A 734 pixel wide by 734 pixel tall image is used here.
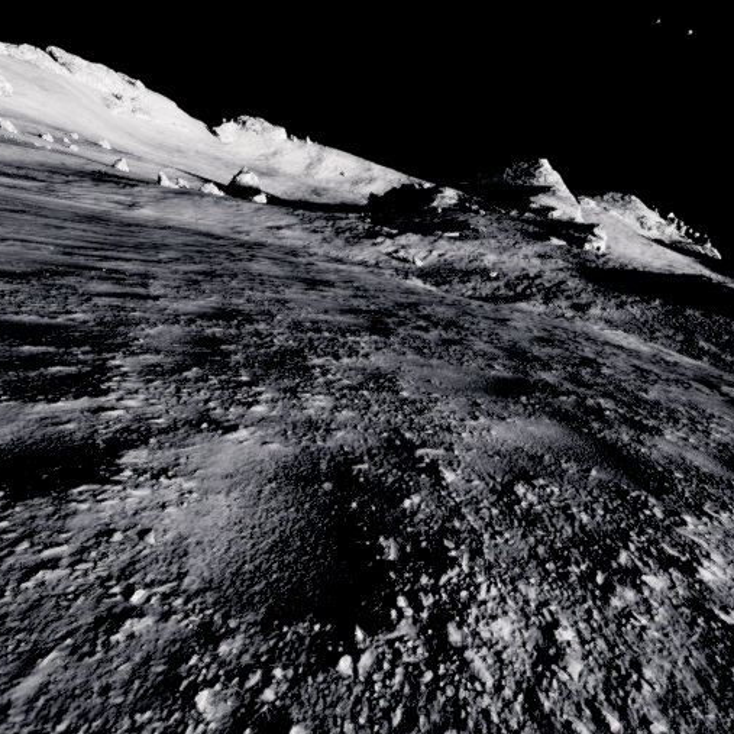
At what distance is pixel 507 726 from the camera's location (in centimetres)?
89

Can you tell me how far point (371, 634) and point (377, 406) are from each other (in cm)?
190

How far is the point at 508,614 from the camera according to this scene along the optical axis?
1223mm

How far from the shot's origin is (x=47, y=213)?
48.5 feet

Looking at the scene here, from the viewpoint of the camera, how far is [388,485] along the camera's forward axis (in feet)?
6.12

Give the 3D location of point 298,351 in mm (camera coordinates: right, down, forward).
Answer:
(-579, -127, 4083)

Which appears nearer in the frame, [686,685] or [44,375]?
[686,685]

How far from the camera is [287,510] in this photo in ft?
5.08

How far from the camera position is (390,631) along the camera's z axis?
1091 millimetres

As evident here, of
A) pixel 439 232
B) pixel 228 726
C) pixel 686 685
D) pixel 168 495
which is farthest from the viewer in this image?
pixel 439 232

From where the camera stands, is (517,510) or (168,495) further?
(517,510)

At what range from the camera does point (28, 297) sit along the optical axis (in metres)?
4.12

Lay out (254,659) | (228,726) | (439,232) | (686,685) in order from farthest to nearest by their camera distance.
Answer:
(439,232)
(686,685)
(254,659)
(228,726)

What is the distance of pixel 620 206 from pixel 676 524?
300ft

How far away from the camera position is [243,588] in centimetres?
116

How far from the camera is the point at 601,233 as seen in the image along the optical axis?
2036 inches

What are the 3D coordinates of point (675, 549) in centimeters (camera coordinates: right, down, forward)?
(126, 75, 177)

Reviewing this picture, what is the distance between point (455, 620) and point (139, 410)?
1.66 metres

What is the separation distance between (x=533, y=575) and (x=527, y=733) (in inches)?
23.1

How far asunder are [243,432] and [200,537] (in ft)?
2.72

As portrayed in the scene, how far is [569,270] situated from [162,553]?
1554 inches

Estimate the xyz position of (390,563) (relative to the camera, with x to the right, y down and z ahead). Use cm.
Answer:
(7, 60, 136)

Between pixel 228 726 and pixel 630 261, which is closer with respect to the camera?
pixel 228 726
